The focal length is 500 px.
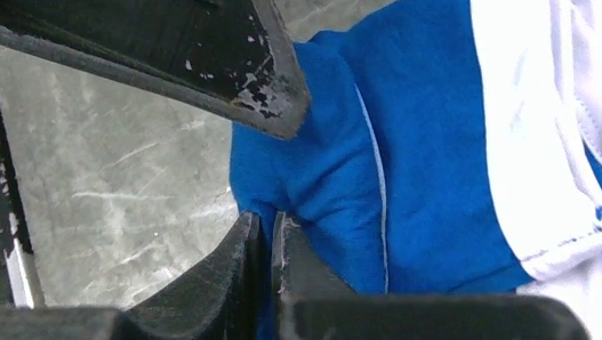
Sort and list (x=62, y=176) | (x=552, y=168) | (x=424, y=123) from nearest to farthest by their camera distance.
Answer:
(x=552, y=168) < (x=424, y=123) < (x=62, y=176)

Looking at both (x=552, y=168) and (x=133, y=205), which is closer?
(x=552, y=168)

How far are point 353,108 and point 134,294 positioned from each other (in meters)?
0.12

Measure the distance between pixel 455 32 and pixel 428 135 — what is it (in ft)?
0.09

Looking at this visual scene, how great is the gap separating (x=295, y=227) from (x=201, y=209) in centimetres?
6.8

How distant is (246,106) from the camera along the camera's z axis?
119 millimetres

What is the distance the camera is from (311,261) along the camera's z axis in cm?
10.5

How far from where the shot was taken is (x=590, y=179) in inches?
4.25

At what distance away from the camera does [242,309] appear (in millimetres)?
92

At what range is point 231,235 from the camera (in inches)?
4.99

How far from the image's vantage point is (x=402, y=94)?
0.14m

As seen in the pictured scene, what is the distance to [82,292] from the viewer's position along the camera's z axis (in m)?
0.20

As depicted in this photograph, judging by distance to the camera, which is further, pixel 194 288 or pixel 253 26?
pixel 253 26

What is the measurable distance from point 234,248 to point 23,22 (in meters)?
0.07

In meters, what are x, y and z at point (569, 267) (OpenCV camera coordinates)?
(0.058, 0.021, 0.109)

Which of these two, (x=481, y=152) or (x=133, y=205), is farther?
(x=133, y=205)

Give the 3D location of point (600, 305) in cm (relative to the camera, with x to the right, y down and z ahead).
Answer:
(6.7, 3.0, 11.1)

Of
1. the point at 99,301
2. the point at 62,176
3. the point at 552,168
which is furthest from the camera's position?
the point at 62,176

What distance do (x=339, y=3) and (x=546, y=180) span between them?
0.343 feet

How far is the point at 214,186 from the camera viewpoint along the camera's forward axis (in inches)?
7.40

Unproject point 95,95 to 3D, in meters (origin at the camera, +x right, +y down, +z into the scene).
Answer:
(-0.095, -0.034, 0.226)

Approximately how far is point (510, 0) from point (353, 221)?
0.226ft

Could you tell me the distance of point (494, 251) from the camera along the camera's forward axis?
4.53 inches
